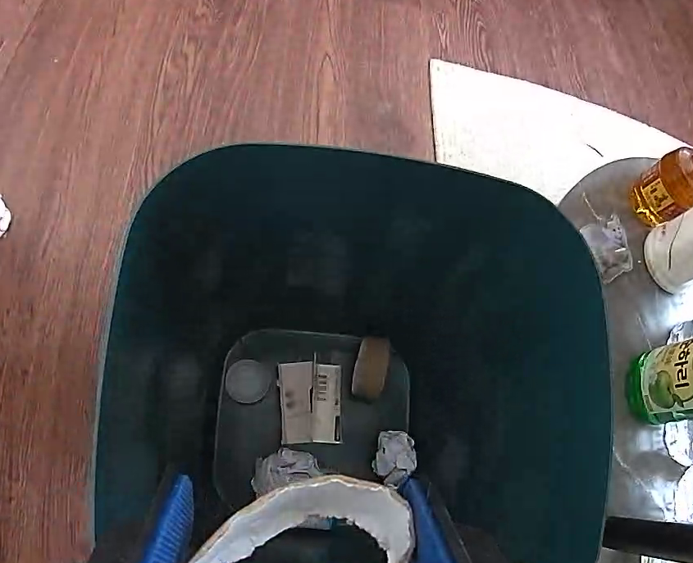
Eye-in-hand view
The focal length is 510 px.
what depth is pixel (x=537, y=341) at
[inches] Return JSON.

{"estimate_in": 10.7}

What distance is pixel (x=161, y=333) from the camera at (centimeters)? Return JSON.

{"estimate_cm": 25.1}

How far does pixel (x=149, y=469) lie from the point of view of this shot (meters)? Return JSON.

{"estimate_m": 0.224}

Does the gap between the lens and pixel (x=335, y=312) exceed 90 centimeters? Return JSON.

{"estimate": false}

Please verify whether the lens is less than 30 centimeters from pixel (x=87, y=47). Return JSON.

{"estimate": false}

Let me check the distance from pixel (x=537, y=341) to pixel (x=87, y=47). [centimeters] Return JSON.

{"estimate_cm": 63.7}

